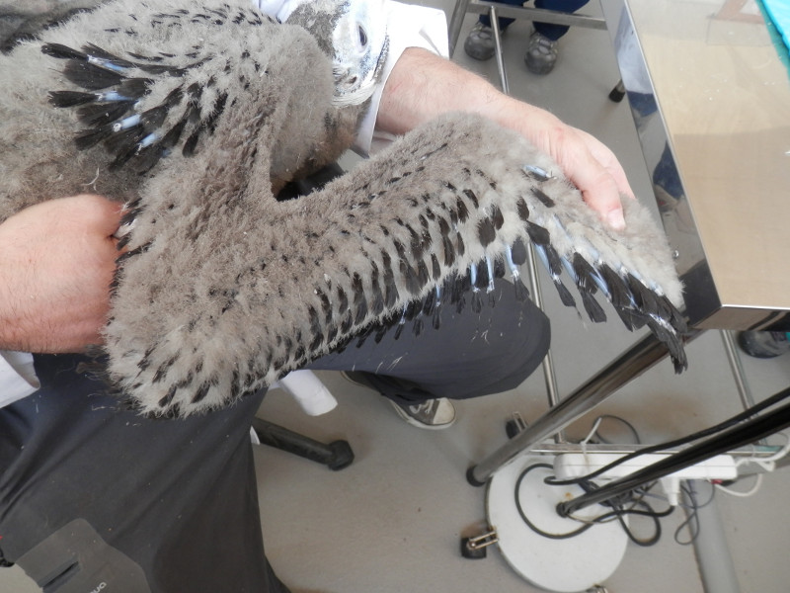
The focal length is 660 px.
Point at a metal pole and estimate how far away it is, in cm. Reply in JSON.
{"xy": [577, 402], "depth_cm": 76.3}
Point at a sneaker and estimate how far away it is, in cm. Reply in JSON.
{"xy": [416, 411], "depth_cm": 108.4}
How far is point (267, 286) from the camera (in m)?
0.443
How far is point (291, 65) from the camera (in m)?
0.492
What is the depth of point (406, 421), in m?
1.113
